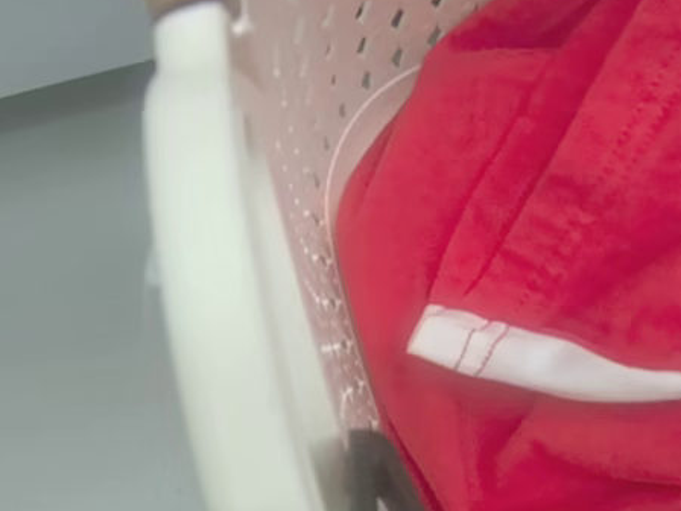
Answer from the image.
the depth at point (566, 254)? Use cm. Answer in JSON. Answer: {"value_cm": 18.8}
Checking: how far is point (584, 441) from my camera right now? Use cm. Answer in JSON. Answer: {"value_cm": 18.4}
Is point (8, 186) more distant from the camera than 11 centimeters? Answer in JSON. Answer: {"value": true}
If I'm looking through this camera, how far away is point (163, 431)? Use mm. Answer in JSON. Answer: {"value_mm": 227}
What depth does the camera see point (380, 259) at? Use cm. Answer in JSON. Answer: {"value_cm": 19.7}
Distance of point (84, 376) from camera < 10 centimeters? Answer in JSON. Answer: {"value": false}
